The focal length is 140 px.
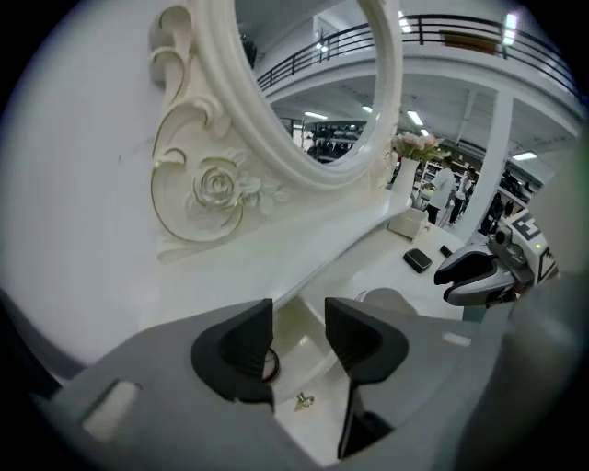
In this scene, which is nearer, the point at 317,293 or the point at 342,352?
the point at 342,352

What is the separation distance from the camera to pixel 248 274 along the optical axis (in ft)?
0.56

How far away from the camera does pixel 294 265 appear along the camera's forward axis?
18.6 centimetres

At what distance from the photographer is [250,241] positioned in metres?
0.23

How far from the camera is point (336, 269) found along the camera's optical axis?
298mm

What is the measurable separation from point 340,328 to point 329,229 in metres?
0.21

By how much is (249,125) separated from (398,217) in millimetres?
471

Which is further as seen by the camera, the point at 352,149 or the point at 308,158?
the point at 352,149

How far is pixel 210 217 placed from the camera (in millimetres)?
176

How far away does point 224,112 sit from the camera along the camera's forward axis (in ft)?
0.39

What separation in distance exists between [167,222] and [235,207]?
0.305 feet

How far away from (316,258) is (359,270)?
0.518ft

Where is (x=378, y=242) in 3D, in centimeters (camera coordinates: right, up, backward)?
(24.3, -2.9, -37.8)

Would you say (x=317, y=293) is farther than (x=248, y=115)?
Yes

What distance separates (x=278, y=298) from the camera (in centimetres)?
14.5

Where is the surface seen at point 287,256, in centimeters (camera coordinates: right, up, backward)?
(-1.3, -3.4, -20.0)

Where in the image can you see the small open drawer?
(313, 363)

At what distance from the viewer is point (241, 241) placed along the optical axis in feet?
0.73
